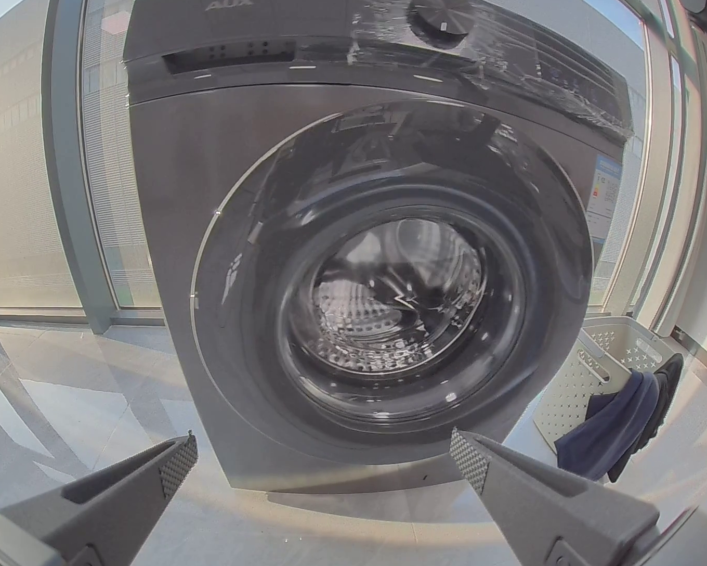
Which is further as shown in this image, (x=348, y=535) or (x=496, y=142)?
(x=348, y=535)

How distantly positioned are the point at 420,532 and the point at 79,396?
1095mm

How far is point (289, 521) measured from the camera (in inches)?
17.11

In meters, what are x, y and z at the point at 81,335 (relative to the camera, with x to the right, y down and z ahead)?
(-1.237, 0.224, 0.857)

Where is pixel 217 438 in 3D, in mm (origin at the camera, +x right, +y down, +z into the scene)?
(-228, 266, 380)

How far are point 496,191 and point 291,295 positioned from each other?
246mm

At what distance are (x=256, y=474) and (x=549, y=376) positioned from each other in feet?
1.796

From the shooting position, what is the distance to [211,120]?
201 mm

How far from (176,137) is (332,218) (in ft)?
0.547

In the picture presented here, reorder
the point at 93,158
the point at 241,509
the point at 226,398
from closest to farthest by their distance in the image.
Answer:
1. the point at 226,398
2. the point at 241,509
3. the point at 93,158

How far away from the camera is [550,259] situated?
30.0 cm

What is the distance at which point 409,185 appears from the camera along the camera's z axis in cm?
25.3

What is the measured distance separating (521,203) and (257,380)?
36.4 centimetres

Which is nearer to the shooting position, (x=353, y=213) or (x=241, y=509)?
(x=353, y=213)

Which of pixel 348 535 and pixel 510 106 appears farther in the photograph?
pixel 348 535

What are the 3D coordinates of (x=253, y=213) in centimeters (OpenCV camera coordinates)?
(-8.3, -6.0, 21.6)

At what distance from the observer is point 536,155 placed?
25.0cm

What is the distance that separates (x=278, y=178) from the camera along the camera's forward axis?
0.679 feet

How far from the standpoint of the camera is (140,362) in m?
0.790

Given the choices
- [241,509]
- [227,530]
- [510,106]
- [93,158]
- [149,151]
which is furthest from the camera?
[93,158]

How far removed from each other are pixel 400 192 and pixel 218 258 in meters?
0.180

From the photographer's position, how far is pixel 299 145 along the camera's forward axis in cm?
19.6

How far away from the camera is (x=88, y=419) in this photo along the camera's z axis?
1.715ft
